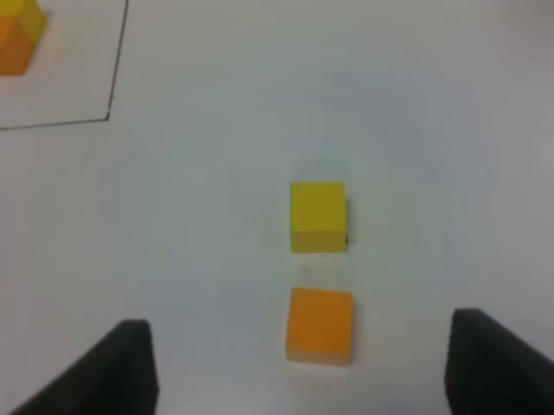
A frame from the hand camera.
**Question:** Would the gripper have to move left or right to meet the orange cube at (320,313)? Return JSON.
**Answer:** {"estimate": "right"}

